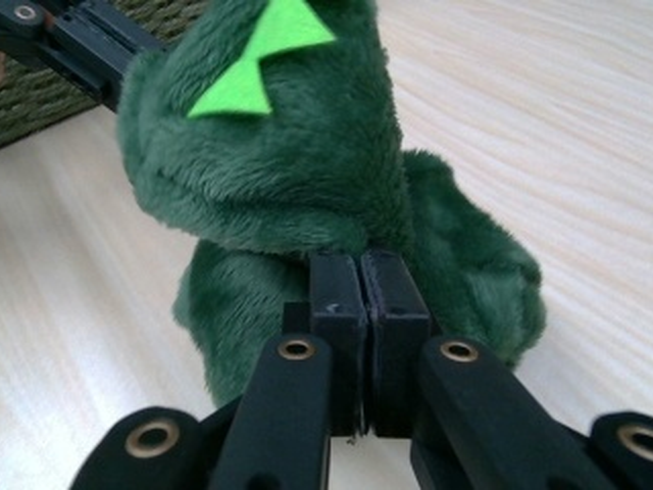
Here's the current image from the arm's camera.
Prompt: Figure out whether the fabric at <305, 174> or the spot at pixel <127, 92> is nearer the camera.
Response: The fabric at <305, 174>.

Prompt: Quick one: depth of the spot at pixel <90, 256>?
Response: Roughly 23.9 cm.

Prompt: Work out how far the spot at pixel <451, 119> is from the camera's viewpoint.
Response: Roughly 29.2 cm.

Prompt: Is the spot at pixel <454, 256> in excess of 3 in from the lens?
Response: Yes.

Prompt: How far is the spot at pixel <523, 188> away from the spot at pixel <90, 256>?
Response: Roughly 24.3 cm.

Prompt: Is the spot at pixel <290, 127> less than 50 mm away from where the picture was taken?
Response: No.

